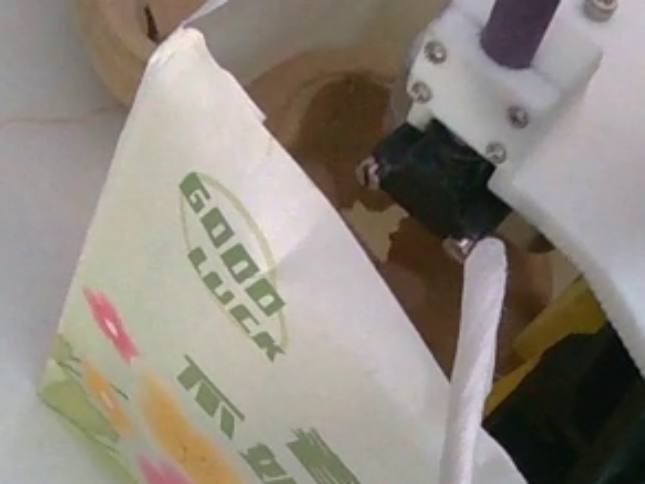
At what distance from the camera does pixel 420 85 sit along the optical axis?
13.5 centimetres

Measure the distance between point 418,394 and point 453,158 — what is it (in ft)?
0.123

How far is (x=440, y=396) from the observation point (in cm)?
13.1

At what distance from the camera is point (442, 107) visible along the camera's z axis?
0.133 metres

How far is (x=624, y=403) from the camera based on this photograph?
14.0 cm

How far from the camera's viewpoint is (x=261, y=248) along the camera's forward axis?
14.0 centimetres

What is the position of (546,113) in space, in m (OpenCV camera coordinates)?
(0.034, -0.019, 0.128)

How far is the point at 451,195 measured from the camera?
14.0 cm

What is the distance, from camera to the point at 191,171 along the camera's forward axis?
0.143 meters

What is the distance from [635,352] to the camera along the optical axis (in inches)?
5.16

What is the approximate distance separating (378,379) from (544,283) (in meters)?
0.123

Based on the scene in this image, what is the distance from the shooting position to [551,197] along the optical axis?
0.418 ft

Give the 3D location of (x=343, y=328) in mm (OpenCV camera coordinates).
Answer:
(3, 13, 136)

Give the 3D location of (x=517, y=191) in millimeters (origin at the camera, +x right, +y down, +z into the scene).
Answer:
(29, -8, 128)

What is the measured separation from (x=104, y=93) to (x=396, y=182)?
0.308m
